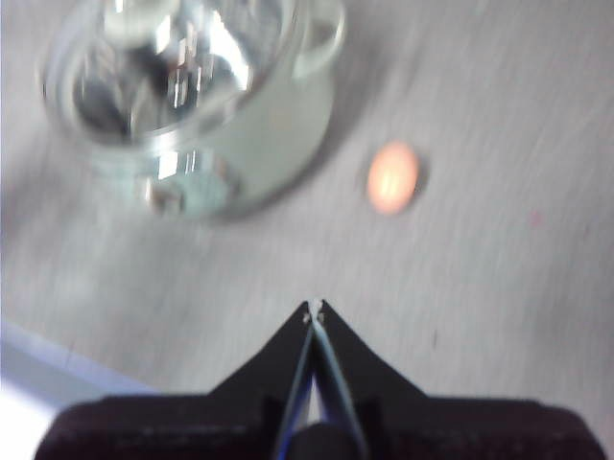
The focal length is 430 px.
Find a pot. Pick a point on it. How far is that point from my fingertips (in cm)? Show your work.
Where the fingertips would meet: pixel (314, 311), depth ≈ 13.4 cm
Pot: pixel (258, 124), depth ≈ 33.4 cm
Ahead = object depth - fingertip depth = 33.4 - 13.4 = 20.0 cm
Right of the fingertips ≈ -4.3 cm
Down from the fingertips ≈ -10.7 cm
Distance = sqrt(ahead^2 + right^2 + down^2) = sqrt(20.0^2 + (-4.3)^2 + (-10.7)^2) = 23.1 cm
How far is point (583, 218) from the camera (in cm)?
35.1
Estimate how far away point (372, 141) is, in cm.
43.5
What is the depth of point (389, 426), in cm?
5.4
